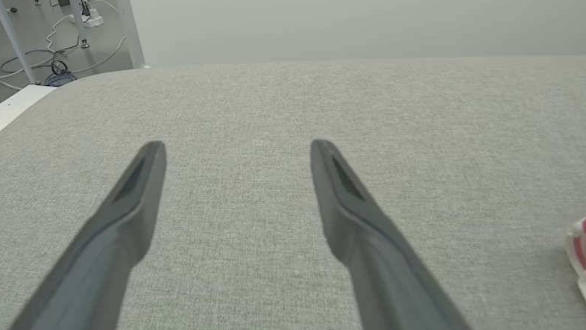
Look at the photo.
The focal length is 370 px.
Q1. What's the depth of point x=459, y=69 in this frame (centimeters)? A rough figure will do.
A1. 42 cm

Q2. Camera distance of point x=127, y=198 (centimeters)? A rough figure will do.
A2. 8 cm

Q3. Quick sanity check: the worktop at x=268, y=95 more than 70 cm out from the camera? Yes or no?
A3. No

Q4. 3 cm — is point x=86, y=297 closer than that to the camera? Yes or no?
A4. No

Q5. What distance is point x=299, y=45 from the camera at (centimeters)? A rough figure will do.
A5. 69 cm

